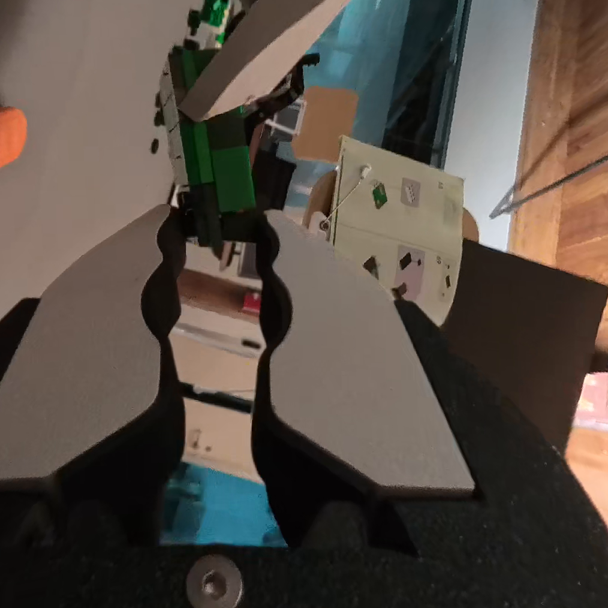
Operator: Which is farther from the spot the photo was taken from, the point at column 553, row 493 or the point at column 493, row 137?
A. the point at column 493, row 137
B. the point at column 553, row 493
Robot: A
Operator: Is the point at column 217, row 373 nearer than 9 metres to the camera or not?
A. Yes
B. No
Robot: A
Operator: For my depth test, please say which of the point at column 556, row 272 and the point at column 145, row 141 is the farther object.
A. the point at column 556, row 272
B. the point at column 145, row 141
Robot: A
